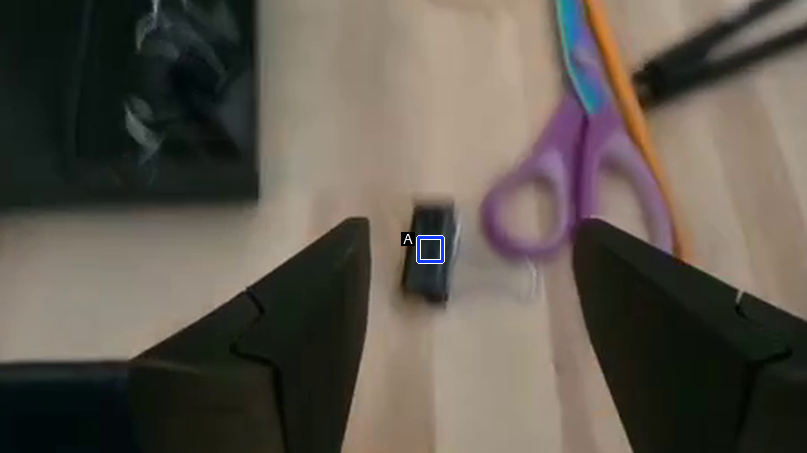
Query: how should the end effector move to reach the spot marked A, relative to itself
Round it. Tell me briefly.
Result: Head 0.01 m left, 0.05 m down and 0.09 m forward.
